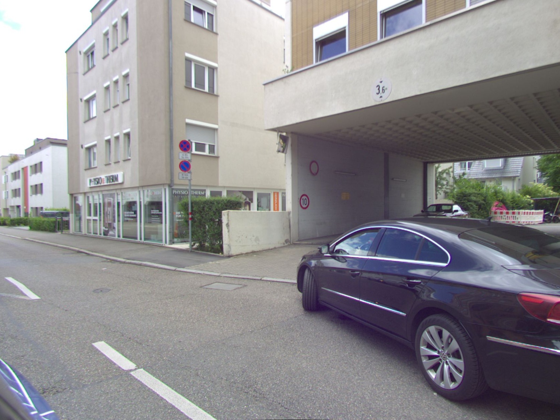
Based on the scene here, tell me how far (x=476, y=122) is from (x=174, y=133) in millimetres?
11423

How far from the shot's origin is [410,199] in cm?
1964

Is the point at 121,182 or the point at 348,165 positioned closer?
the point at 348,165

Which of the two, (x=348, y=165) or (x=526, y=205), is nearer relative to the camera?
(x=348, y=165)

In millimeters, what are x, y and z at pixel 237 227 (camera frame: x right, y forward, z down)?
(-1304, 10923, 526)

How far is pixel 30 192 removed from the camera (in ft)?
171

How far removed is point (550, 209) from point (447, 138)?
2916 centimetres

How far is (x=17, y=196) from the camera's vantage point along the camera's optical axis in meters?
58.4

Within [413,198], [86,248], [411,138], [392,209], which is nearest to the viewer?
[411,138]

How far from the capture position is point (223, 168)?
53.9 ft

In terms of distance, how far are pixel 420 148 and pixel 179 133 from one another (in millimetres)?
11070

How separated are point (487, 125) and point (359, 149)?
5.41 metres

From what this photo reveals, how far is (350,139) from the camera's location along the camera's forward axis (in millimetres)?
13923

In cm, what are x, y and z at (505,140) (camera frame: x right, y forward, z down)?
(953, 1434, -286)

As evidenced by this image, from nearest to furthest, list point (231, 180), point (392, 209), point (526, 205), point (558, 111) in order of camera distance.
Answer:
point (558, 111) < point (231, 180) < point (392, 209) < point (526, 205)

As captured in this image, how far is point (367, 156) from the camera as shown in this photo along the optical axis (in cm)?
1634

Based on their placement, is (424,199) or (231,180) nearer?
(231,180)

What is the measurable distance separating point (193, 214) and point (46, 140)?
49843mm

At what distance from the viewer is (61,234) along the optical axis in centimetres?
2346

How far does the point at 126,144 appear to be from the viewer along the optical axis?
17538mm

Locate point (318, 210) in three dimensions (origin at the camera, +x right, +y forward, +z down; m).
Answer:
(1.52, 13.69, 0.02)

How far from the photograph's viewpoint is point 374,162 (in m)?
16.8

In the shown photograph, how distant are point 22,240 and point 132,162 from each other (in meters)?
11.1
